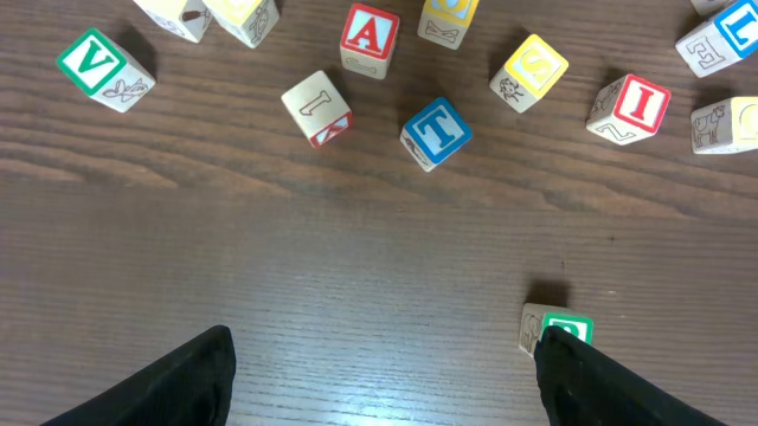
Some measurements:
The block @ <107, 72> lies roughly two hundred twenty-seven millimetres from the fingertips.
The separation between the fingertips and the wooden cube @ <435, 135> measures one hundred fifty-four millimetres.
